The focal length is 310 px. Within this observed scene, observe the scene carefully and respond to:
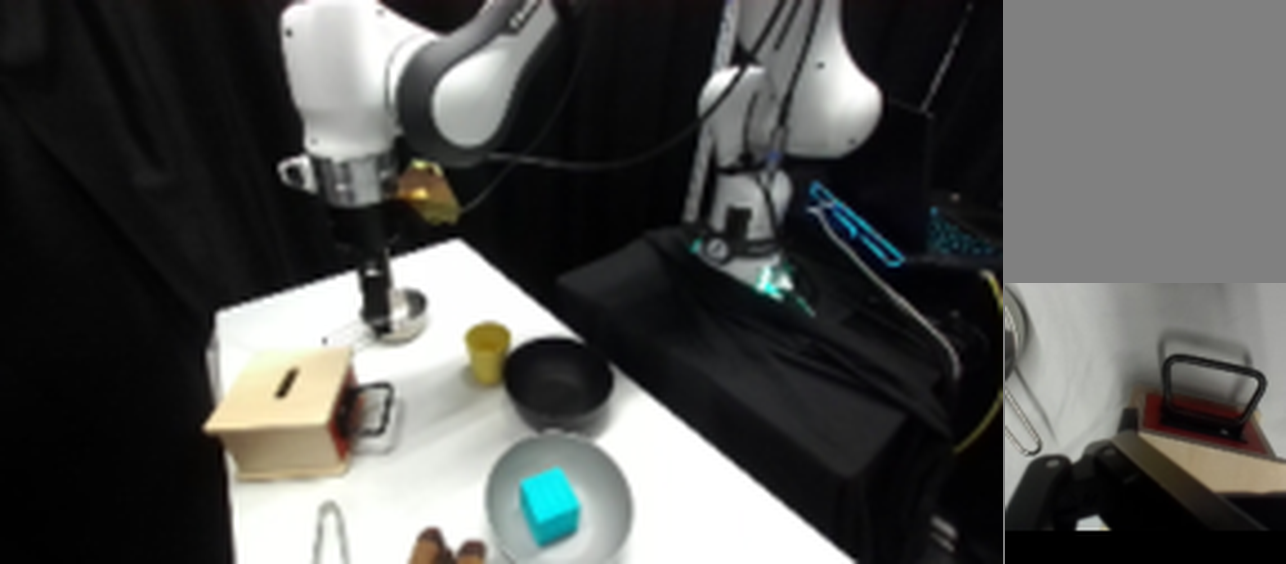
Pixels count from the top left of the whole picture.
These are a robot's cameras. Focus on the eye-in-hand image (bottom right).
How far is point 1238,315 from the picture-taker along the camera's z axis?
12.35 inches

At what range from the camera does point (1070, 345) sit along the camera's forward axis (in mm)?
340

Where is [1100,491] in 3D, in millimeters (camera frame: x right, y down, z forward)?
(-15, 23, 111)

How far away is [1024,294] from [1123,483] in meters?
0.292

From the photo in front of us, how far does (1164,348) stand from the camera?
336 mm

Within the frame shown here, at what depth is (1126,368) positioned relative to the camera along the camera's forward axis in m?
0.350

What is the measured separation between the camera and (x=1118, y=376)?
1.165ft

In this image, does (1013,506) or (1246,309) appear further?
(1246,309)

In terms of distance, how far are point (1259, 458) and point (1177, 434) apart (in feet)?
0.242

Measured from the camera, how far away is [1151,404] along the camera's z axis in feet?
1.084

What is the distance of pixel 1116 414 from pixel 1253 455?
173 millimetres

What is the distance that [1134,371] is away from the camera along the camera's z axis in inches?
13.82

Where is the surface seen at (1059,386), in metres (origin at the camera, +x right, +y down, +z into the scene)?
(-0.100, -0.044, 0.365)

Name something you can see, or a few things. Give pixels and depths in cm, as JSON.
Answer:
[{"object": "drawer", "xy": [1208, 419], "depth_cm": 31.2}, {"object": "tan wooden box", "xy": [1215, 463], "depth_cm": 27.5}]

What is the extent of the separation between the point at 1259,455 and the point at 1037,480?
0.222m

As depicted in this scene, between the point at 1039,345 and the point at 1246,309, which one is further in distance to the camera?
the point at 1039,345

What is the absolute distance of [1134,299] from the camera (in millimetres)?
311
